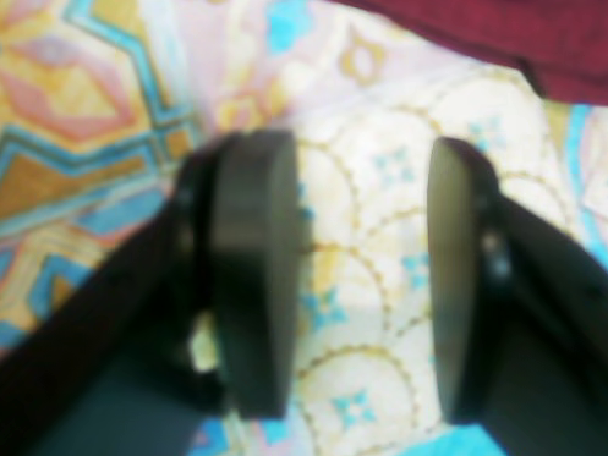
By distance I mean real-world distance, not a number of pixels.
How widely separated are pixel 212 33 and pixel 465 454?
0.433 feet

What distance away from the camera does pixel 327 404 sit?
0.585 feet

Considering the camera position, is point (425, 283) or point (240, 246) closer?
point (240, 246)

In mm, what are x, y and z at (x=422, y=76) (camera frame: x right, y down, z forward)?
(33, -41, 180)

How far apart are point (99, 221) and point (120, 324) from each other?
0.097 metres

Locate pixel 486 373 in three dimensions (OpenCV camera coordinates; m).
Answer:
(0.026, 0.021, 0.094)

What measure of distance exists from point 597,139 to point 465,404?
0.118m

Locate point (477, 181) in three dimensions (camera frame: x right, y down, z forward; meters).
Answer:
(0.026, -0.007, 0.097)

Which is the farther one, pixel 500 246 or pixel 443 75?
pixel 443 75

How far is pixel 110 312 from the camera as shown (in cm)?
8.0

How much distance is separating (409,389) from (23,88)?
124 mm

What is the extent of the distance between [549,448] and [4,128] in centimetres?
14.2

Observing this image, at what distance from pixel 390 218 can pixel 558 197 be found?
49 mm

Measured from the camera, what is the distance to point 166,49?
0.560ft

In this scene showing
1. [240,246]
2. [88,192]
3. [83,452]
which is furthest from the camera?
[88,192]

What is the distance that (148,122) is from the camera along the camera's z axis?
17.0 centimetres

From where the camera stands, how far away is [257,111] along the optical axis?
0.571ft

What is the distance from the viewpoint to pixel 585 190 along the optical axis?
0.186 m

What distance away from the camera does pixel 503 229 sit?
89 mm

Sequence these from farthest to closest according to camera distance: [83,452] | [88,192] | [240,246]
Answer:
[88,192], [240,246], [83,452]

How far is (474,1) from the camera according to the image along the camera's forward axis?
0.552 feet

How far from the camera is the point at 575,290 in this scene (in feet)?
0.258

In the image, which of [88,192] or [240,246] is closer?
[240,246]
